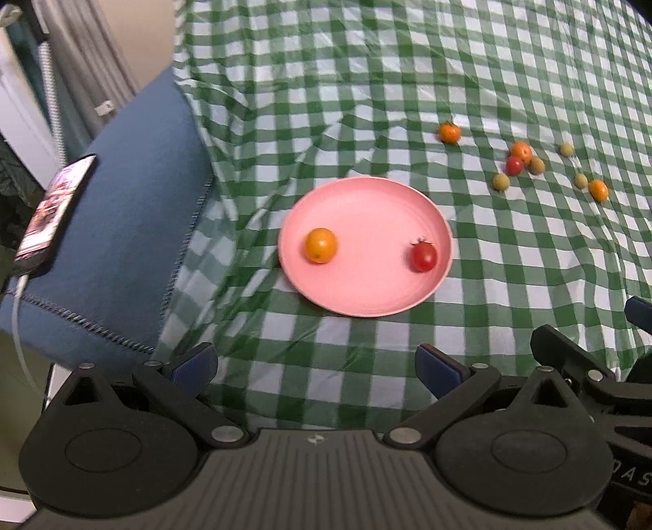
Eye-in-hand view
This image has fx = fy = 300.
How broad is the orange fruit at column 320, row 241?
3.5 centimetres
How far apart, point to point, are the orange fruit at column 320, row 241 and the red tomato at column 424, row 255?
11.5 centimetres
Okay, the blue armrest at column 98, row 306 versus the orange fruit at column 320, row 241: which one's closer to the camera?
the blue armrest
